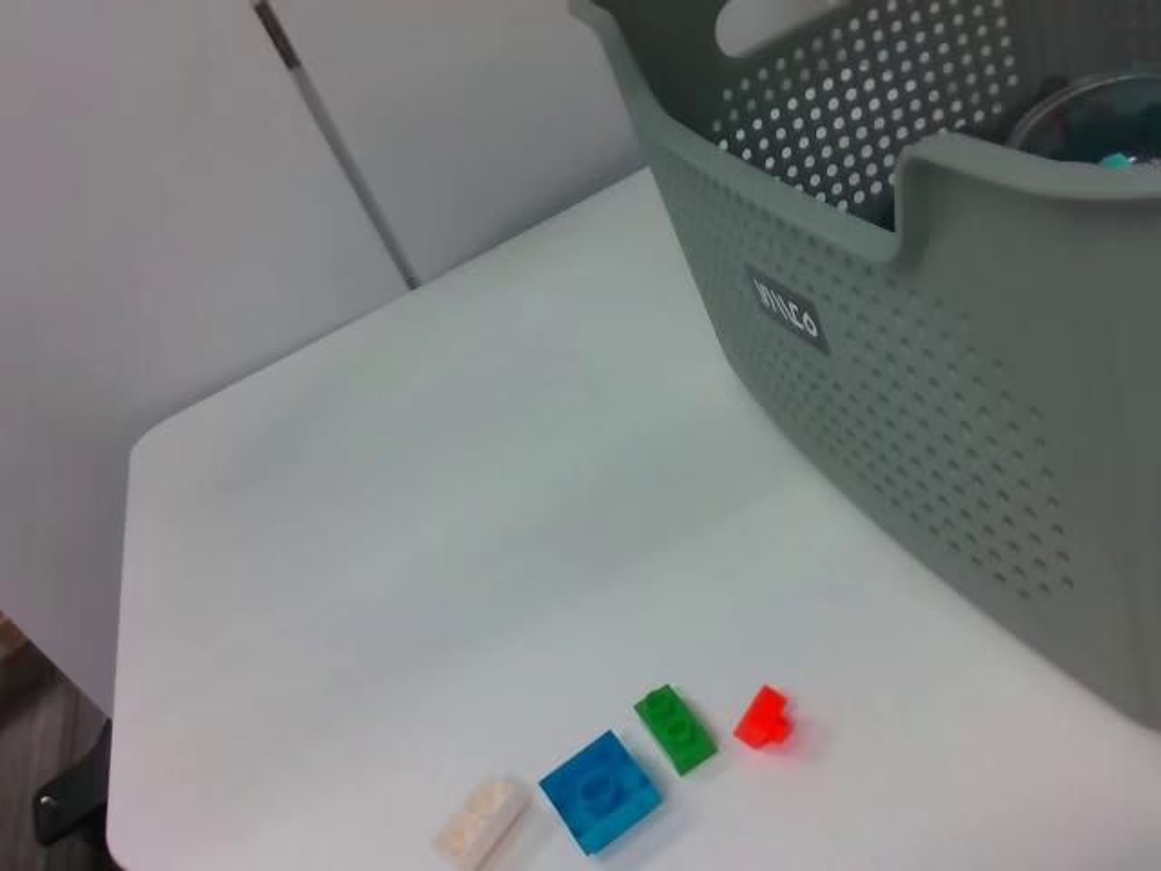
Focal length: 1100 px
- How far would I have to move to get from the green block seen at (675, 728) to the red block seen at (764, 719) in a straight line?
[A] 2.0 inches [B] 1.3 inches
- [B]
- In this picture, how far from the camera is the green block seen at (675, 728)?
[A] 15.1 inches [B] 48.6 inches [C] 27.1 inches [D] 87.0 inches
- [A]
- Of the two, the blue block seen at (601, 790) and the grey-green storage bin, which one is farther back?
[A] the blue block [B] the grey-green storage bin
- [A]
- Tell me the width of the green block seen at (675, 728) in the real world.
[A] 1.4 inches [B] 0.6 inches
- [B]
